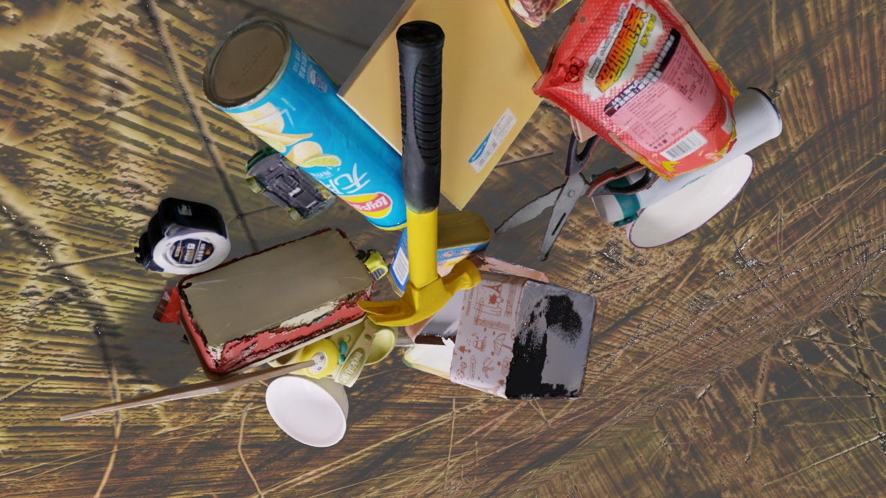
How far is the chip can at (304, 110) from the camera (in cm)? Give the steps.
Edges: (205, 66), (405, 216)
True size across the view ≈ 19.4 cm
Size in the image = sqrt((405 - 205)^2 + (216 - 66)^2) = 250 px
Focal length ≈ 640 px
Depth = focal length * true size / size in the image = 640 * 19.4 / 250 = 49.7 cm
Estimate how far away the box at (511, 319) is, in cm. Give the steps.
Edges: (405, 328), (582, 385)
True size across the view ≈ 22.0 cm
Size in the image = sqrt((582 - 405)^2 + (385 - 328)^2) = 186 px
Depth = focal length * true size / size in the image = 640 * 22.0 / 186 = 75.7 cm
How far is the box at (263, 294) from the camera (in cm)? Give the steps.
Edges: (186, 335), (368, 269)
True size across the view ≈ 18.2 cm
Size in the image = sqrt((368 - 186)^2 + (335 - 269)^2) = 194 px
Depth = focal length * true size / size in the image = 640 * 18.2 / 194 = 60.0 cm
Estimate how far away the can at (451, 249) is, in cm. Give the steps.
Edges: (388, 277), (490, 230)
True size across the view ≈ 12.6 cm
Size in the image = sqrt((490 - 388)^2 + (277 - 230)^2) = 112 px
Depth = focal length * true size / size in the image = 640 * 12.6 / 112 = 72.0 cm
